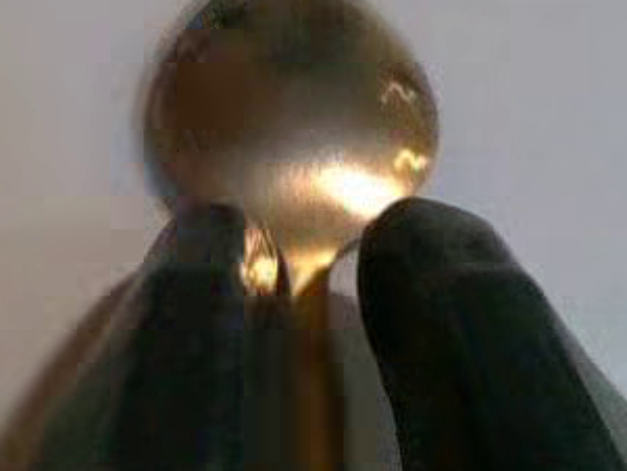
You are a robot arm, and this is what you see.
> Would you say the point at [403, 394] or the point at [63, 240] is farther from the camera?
The point at [63, 240].
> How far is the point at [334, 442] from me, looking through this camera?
Close to 10.2 centimetres.
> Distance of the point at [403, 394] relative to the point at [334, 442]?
Around 2.2 centimetres.
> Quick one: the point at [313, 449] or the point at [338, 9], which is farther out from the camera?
I think the point at [338, 9].
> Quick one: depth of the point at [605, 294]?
About 12.3 centimetres.
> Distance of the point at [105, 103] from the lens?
11.9 centimetres from the camera.
